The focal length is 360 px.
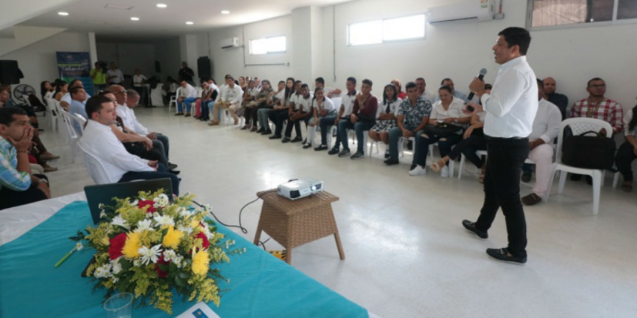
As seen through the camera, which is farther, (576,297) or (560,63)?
(560,63)

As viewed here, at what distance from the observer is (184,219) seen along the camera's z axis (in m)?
1.13

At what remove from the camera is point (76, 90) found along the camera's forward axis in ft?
16.2

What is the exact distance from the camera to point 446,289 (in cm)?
210

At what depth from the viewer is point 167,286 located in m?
1.03

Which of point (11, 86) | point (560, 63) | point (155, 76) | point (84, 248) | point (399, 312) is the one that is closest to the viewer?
point (84, 248)

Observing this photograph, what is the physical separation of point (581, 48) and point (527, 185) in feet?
6.36

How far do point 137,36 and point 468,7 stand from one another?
12.7 meters

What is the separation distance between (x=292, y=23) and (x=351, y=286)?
7573 mm

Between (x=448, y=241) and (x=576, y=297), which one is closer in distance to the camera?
(x=576, y=297)

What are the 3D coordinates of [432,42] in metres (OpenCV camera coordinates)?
(1.93, -1.97, 6.05)

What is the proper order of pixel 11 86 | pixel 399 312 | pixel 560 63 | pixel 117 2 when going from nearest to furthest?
pixel 399 312
pixel 560 63
pixel 117 2
pixel 11 86

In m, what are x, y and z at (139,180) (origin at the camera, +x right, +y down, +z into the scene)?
(-0.78, 0.10, 1.57)

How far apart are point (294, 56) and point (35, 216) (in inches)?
289

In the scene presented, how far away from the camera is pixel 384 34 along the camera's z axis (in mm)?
6891

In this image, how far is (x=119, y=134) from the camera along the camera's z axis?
323 centimetres

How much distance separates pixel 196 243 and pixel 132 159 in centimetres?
185

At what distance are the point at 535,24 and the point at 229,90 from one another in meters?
6.66

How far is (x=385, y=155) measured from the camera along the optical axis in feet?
17.1

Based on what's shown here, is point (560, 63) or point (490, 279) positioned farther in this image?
point (560, 63)

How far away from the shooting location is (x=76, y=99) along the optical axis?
499 cm

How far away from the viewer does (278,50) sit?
31.7 ft

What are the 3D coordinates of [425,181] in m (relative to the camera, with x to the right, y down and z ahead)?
(1.27, 0.27, 4.25)
